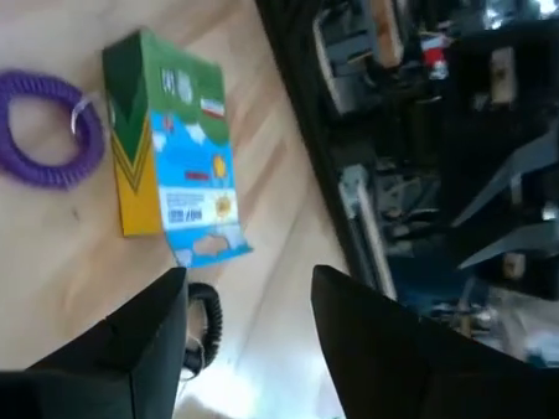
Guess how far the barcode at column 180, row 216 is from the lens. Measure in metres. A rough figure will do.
0.20 metres

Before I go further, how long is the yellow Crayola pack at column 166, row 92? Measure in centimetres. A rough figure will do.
11 centimetres

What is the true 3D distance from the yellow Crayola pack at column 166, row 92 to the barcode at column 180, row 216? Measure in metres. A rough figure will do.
0.06 metres

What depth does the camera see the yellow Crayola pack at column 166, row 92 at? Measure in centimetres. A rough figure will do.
20 centimetres

